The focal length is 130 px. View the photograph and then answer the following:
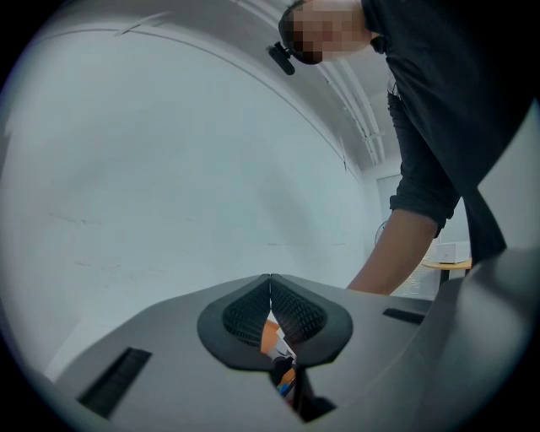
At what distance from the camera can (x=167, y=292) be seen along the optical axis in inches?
11.04

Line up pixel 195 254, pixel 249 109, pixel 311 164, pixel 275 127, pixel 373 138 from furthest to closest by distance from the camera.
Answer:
1. pixel 373 138
2. pixel 311 164
3. pixel 275 127
4. pixel 249 109
5. pixel 195 254

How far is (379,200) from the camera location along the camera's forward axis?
2.120 m

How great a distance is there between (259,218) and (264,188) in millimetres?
140

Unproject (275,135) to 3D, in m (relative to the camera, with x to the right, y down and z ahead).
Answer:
(0.031, -0.452, 0.649)

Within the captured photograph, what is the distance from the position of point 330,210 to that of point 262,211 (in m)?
0.671

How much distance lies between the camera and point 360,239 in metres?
1.597

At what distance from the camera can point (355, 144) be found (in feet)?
7.512

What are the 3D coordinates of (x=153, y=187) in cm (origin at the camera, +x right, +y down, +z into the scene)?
(-34.0, -8.1, 29.3)

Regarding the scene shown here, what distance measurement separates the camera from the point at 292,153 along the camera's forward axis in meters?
0.726

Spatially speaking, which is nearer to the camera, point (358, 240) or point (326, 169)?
point (326, 169)

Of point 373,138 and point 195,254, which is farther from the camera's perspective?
point 373,138

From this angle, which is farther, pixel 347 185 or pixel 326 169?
pixel 347 185

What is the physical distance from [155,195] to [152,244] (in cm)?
14.1

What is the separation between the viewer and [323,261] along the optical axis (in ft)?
2.693

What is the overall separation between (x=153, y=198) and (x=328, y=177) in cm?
116.0

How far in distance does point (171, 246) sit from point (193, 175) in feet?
0.772

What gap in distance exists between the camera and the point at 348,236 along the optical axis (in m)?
1.232

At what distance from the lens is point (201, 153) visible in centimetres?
39.1

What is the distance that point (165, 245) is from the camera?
30.2 cm

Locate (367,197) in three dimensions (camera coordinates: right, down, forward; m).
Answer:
(2.036, -0.383, 2.269)

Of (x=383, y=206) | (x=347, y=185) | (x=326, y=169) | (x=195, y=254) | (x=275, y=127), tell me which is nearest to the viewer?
(x=195, y=254)

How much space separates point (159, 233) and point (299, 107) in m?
1.282
